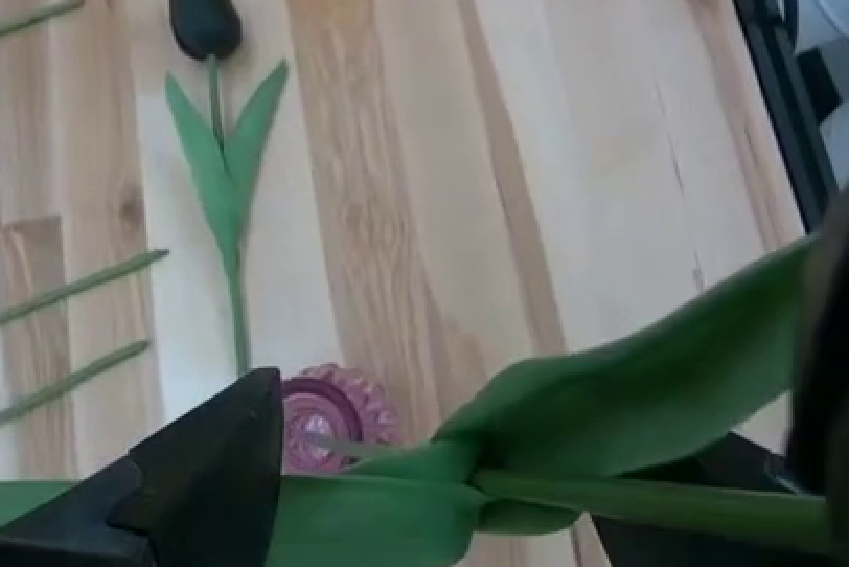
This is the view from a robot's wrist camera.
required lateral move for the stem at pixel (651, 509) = Right
